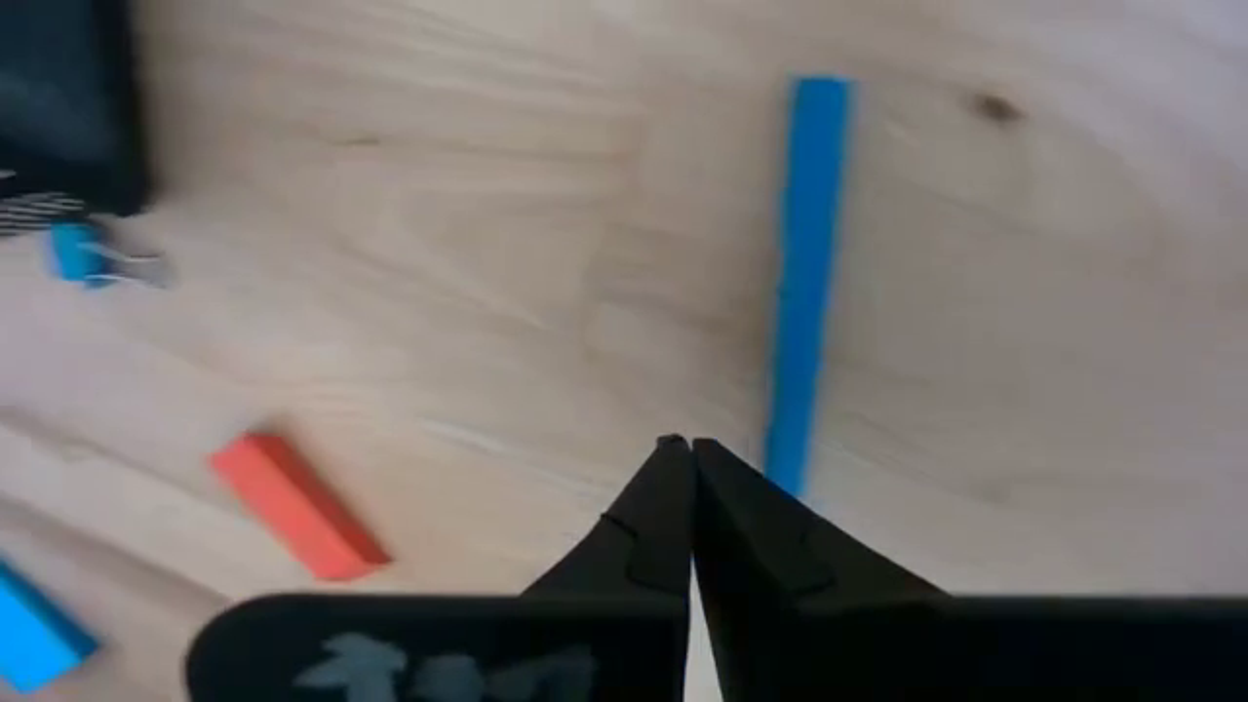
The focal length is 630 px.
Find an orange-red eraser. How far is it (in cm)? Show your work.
Pixel: (258, 465)
Edge pixels: (237, 441), (359, 575)
Apparent size = √((359 − 237)² + (575 − 441)²) = 181 px
True size ≈ 4.6 cm
Distance from the camera = focal length × true size ÷ apparent size = 630 × 4.6 ÷ 181 = 16.0 cm
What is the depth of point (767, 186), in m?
0.098
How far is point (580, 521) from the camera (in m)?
0.145
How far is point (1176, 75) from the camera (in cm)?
7.7
